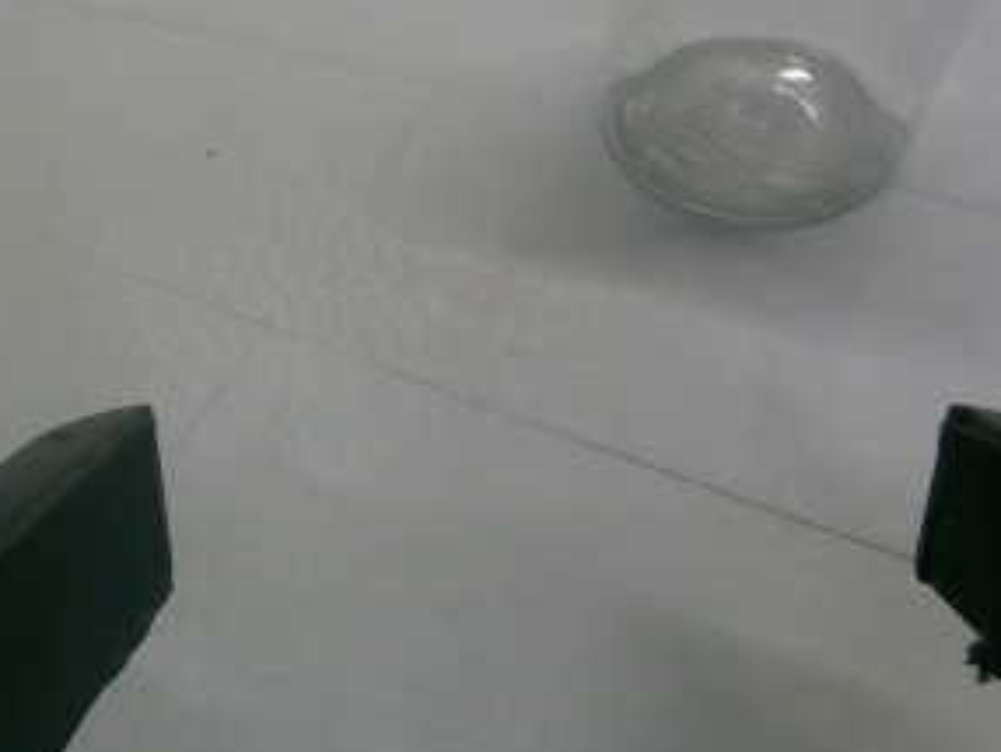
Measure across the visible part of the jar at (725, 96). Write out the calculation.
Physical size ≈ 8.5 cm
Edges: (607, 96), (932, 96)
Size in the image = 932 - 607 = 325 px
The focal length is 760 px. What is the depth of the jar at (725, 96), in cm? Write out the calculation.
Distance from the camera = focal length * physical size / size in the image = 760 * 8.5 / 325 = 19.9 cm
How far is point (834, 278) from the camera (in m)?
0.171
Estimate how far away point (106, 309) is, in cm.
18.9
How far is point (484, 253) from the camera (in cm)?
18.5
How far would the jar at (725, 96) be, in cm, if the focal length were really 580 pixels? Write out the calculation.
Distance from the camera = focal length * physical size / size in the image = 580 * 8.5 / 325 = 15.2 cm
